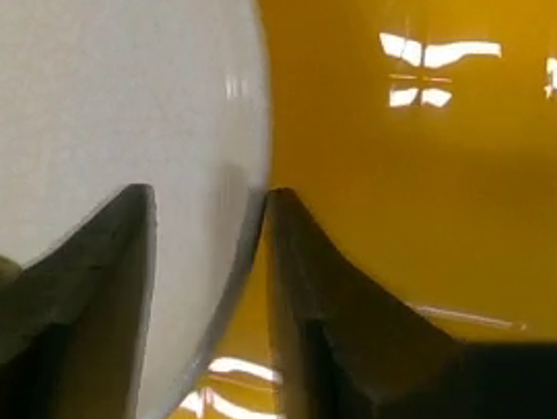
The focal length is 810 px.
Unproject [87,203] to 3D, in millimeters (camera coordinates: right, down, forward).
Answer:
(-47, -2, 198)

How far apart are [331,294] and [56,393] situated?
0.107 feet

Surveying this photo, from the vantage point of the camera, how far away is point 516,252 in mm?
182

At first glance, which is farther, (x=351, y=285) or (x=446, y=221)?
(x=446, y=221)

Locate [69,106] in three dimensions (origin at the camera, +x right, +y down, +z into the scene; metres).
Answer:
(-0.051, -0.025, 0.195)

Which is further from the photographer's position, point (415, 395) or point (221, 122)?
point (221, 122)

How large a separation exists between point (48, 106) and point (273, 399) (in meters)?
0.092

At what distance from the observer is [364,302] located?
0.093 meters

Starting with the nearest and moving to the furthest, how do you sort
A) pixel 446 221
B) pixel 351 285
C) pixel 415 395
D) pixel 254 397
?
pixel 415 395 → pixel 351 285 → pixel 446 221 → pixel 254 397

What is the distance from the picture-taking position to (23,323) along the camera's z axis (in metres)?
0.085

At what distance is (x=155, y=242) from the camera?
0.182m

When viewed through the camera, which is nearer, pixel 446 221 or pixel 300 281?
pixel 300 281

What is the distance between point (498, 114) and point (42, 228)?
114 mm

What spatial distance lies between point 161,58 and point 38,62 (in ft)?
0.124

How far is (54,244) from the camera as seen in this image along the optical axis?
20.6 cm

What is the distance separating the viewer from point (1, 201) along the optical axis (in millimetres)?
210

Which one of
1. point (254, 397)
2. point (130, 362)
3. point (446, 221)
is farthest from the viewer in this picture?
point (254, 397)

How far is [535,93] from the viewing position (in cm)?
17.4

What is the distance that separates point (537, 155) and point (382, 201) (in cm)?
3.6

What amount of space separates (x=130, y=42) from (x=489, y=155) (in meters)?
0.084

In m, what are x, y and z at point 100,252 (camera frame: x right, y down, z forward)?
(-0.025, 0.006, 0.113)

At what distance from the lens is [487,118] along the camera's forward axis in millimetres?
179

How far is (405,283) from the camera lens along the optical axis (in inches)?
7.59
